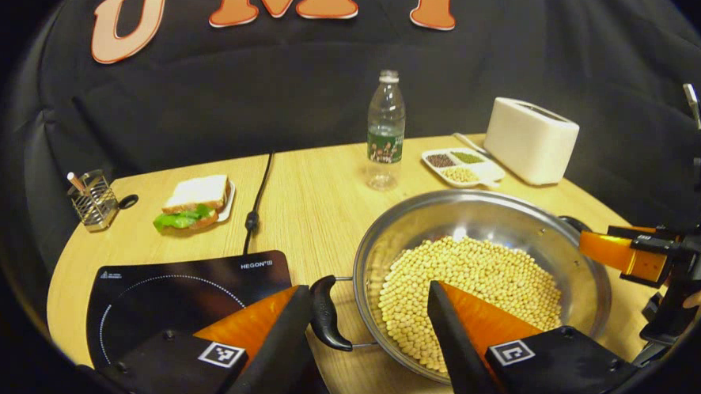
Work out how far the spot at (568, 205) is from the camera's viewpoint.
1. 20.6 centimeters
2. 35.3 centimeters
2.

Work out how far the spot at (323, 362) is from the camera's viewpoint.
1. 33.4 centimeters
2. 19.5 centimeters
2.

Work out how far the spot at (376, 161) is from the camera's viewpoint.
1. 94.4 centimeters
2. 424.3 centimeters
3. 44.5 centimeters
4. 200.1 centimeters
3.

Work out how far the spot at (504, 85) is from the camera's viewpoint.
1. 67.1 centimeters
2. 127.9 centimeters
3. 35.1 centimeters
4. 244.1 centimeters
1.

